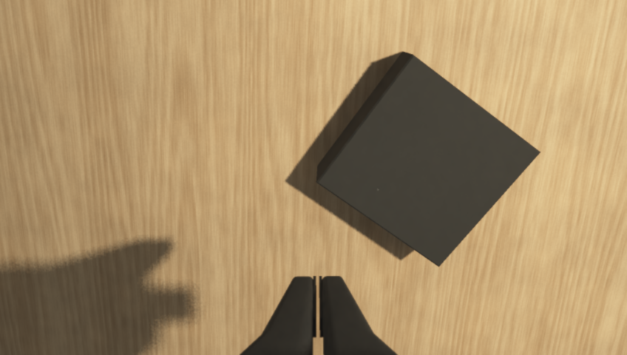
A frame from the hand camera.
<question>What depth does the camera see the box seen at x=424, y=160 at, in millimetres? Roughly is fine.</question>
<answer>Approximately 232 millimetres</answer>
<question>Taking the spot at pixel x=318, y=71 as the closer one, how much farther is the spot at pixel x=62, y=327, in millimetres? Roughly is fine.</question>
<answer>Approximately 50 millimetres</answer>
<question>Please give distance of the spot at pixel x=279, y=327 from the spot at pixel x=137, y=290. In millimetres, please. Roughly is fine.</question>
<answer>Approximately 211 millimetres</answer>
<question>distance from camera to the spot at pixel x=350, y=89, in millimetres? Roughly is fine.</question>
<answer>Approximately 256 millimetres</answer>
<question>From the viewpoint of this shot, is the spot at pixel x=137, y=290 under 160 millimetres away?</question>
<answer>Nope</answer>
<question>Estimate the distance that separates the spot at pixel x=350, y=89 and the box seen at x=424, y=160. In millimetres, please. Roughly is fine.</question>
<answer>Approximately 55 millimetres</answer>
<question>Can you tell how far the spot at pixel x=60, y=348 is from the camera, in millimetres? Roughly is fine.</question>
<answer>Approximately 308 millimetres</answer>
